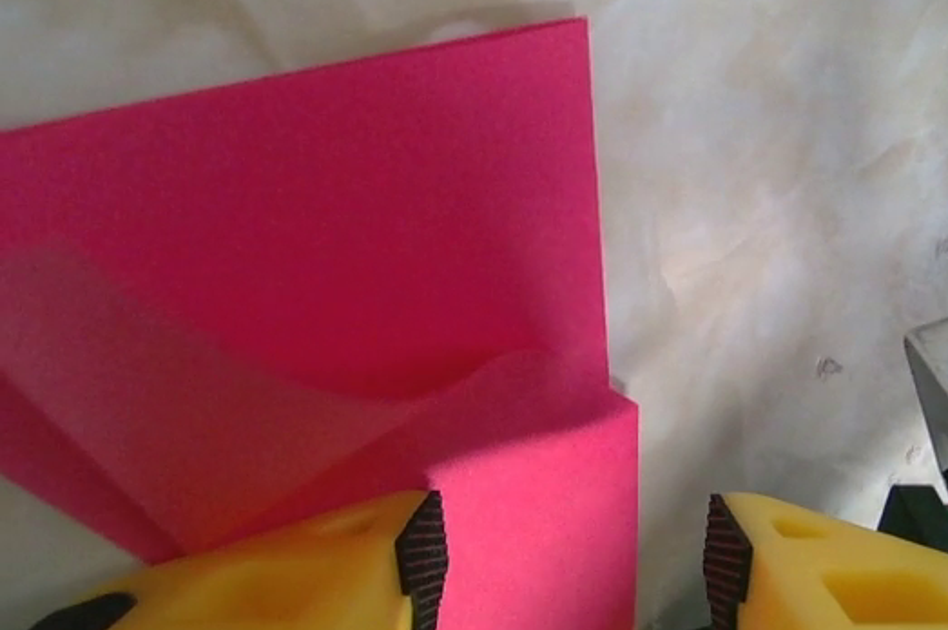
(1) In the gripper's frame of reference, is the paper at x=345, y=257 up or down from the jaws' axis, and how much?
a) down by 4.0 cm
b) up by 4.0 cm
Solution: b
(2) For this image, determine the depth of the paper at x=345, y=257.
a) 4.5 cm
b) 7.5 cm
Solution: b
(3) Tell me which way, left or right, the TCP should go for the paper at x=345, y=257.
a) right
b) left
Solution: b
